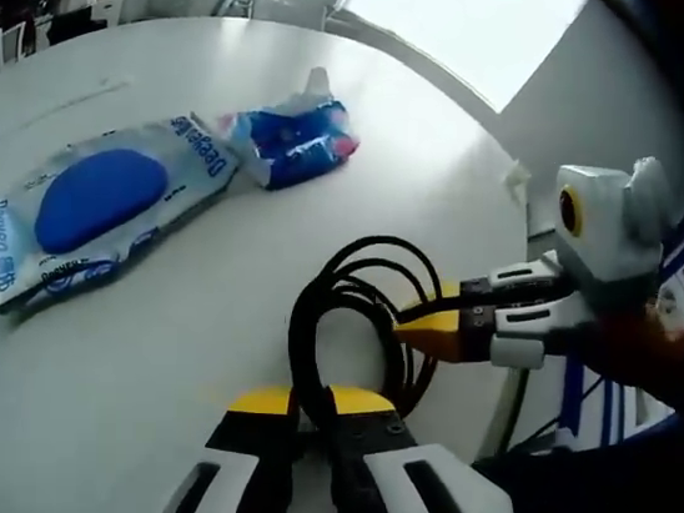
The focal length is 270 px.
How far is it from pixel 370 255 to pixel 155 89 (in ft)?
1.126

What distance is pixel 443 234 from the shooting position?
0.284 metres

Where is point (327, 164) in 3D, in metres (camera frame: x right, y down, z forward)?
(-0.013, -0.090, 0.246)

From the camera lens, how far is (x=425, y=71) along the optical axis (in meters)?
1.589

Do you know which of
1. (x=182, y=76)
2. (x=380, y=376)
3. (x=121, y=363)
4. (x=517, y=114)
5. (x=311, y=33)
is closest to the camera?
(x=121, y=363)

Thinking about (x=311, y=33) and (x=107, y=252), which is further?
(x=311, y=33)

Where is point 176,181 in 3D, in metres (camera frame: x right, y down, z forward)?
(-0.130, -0.060, 0.174)

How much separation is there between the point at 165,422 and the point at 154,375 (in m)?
0.030

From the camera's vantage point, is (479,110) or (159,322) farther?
(479,110)

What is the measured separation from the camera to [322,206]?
0.748 ft

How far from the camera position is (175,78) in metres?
0.253

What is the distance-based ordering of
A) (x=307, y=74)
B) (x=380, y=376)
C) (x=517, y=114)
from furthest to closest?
(x=517, y=114), (x=307, y=74), (x=380, y=376)

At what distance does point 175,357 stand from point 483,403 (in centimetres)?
25.9

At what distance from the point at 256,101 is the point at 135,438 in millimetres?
355

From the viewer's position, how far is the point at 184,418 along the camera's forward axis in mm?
111

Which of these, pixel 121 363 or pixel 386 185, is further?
pixel 386 185

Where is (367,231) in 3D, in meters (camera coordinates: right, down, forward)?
(0.023, -0.022, 0.235)

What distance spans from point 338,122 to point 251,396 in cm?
26.2

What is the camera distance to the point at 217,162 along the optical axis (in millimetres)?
194

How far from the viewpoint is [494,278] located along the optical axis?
17.4 cm

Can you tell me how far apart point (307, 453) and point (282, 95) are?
0.389 m

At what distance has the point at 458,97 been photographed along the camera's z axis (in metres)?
1.544

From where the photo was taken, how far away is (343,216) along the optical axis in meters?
0.232
